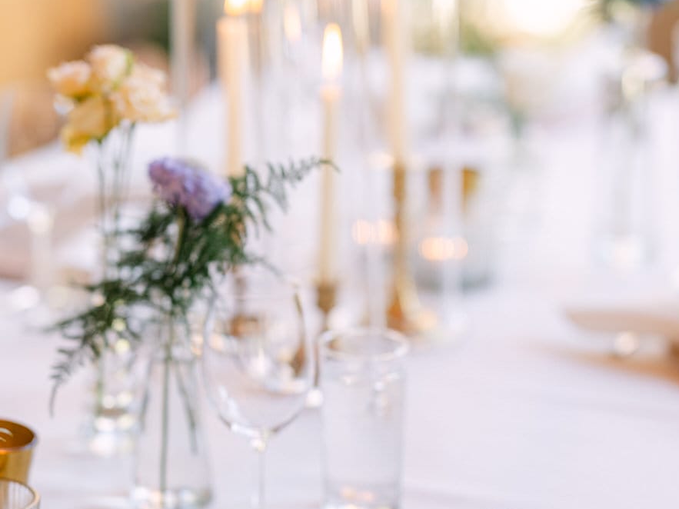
- Guess the length of the clear glass cylinder vase located at (118,344). No need to be exact.
- close to 26 cm
- I need the width of the clear glass cylinder vase located at (118,344). No need to be exact.
- I'd put it at 4 cm.
